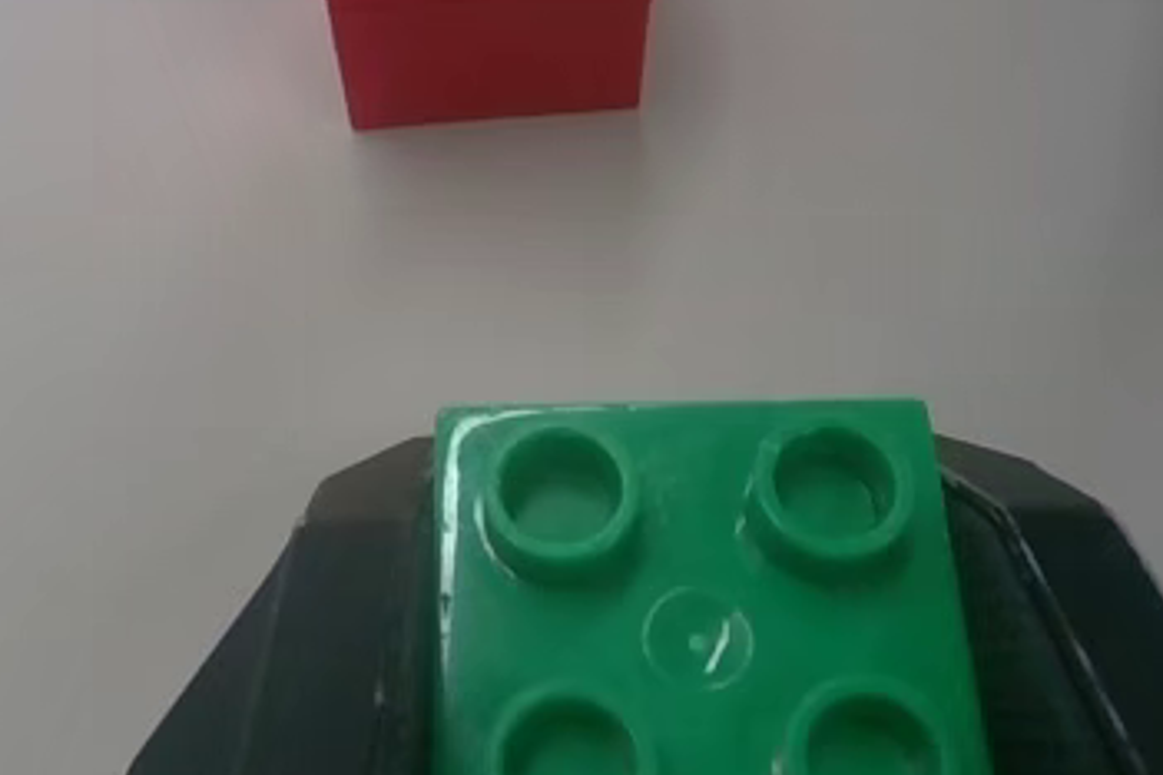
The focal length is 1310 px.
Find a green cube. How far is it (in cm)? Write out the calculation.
Location: (710, 683)
Endpoints: (439, 670), (973, 665)
Apparent size = sqrt((973 - 439)**2 + (670 - 665)**2) = 534 px
Physical size ~ 3.0 cm
Depth = focal length * physical size / apparent size = 1310 * 3.0 / 534 = 7.4 cm
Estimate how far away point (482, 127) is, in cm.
14.0
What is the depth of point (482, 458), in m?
0.08
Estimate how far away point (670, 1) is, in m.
0.14
